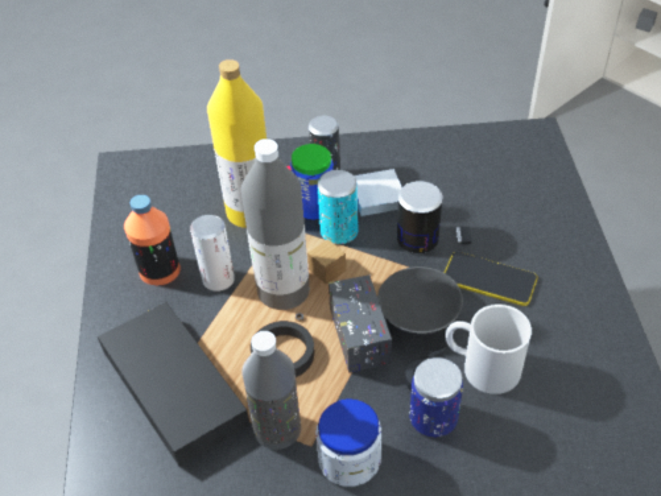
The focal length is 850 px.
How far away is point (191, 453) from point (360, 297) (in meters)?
0.347

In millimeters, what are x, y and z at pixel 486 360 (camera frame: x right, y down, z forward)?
(228, 165, 1231)

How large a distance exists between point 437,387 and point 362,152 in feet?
2.087

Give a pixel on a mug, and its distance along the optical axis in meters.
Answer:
(499, 335), 1.314 meters

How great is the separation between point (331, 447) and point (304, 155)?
56.0cm

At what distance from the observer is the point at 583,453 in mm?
1209

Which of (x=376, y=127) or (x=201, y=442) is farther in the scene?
(x=376, y=127)

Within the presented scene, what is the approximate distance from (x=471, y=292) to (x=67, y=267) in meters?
1.336

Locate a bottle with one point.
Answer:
(276, 230)

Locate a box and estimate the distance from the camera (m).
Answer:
[359,323], 1.304 m

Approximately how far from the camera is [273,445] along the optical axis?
1.227 meters

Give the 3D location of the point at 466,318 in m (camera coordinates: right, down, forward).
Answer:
(0.223, 0.116, 1.386)

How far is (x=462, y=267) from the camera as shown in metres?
1.452

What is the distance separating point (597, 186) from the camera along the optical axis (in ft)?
8.268

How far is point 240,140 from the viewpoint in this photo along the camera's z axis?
1396 millimetres

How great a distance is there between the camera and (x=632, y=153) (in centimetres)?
261.5

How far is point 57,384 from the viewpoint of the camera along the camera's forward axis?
83.07 inches

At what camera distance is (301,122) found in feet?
9.052

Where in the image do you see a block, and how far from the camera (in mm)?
[326, 261], 1420 mm
